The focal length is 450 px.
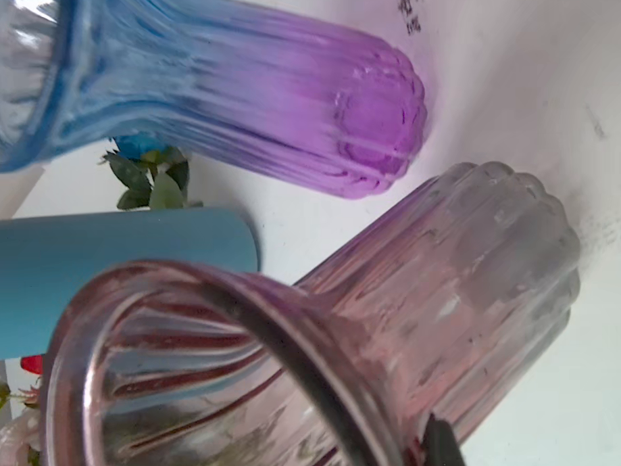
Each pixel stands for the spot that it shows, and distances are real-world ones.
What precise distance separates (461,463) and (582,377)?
206 mm

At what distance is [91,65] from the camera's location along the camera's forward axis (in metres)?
0.160

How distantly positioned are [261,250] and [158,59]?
0.254m

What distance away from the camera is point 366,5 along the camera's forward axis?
33.5 cm

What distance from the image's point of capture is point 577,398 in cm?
24.0

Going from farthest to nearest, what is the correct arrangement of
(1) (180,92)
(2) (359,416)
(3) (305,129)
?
(3) (305,129), (1) (180,92), (2) (359,416)

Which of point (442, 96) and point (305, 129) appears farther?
point (442, 96)

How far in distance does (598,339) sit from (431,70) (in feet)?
0.620

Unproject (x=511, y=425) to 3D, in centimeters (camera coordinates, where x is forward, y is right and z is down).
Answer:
(26.8, 12.2, 10.8)

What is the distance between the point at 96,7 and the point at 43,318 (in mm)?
214

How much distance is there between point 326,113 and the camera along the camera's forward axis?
0.240 m

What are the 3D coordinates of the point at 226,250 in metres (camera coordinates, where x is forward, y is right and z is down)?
(0.396, -0.064, 0.011)

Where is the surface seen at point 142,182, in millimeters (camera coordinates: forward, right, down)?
(500, -161, -51)

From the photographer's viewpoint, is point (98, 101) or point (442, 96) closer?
point (98, 101)

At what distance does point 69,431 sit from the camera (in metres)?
0.120

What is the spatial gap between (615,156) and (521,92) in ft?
0.218

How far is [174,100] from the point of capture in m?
0.196

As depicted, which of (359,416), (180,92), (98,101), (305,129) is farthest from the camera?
(305,129)

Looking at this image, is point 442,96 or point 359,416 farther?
point 442,96

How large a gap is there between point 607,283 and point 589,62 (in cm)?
11.7

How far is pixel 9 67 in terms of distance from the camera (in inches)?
8.15

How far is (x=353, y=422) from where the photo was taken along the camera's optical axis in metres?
0.070

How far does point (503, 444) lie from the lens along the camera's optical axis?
0.272 m
